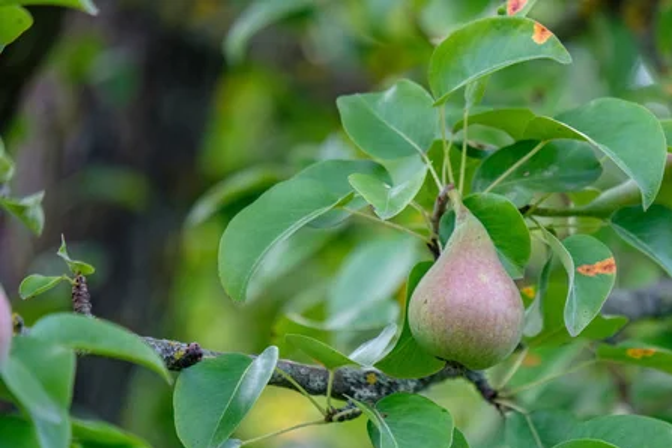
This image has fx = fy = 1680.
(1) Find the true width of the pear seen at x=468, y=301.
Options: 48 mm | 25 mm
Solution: 48 mm
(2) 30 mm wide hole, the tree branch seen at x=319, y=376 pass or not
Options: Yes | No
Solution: Yes
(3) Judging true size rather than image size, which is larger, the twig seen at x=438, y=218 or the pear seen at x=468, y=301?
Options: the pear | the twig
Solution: the pear
